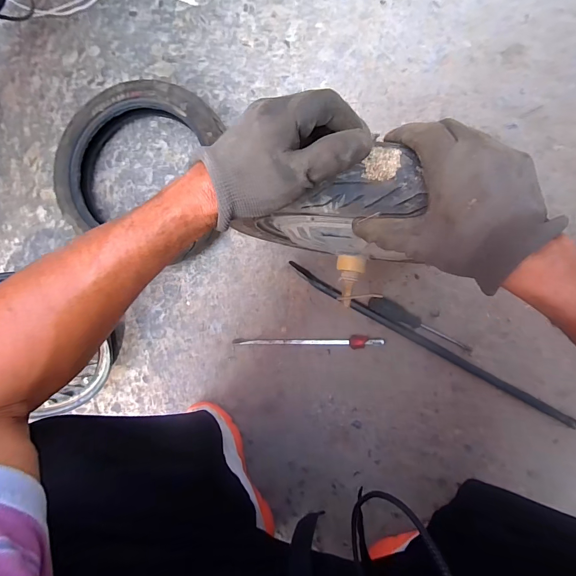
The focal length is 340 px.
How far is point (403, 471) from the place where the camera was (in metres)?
0.58

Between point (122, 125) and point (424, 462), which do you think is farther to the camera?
point (122, 125)

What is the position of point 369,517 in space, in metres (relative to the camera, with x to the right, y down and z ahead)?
(0.146, 0.410, 0.598)

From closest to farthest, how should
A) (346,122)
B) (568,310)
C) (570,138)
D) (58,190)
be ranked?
1. (568,310)
2. (346,122)
3. (570,138)
4. (58,190)

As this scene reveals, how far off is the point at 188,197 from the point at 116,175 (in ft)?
1.80

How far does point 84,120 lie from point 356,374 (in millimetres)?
680

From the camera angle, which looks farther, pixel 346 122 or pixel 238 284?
pixel 238 284

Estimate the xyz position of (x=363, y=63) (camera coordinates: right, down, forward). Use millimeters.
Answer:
(137, -408, 620)

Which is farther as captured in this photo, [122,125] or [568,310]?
[122,125]

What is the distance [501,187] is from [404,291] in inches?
15.09

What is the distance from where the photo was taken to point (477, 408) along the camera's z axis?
1.891 feet

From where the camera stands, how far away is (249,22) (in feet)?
2.17

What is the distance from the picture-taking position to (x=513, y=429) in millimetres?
568

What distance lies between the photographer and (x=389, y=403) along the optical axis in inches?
23.29

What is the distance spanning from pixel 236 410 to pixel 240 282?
24.0cm

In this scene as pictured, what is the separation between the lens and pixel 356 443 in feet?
1.98

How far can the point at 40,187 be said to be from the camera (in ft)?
2.36

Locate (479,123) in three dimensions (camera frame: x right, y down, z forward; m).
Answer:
(0.331, -0.284, 0.584)

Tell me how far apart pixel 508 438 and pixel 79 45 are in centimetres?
112.0

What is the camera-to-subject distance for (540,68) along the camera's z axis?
0.58m

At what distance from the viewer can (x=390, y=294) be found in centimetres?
60.7

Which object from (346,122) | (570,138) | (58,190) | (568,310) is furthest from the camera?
(58,190)

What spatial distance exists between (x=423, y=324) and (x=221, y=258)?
39.0 centimetres
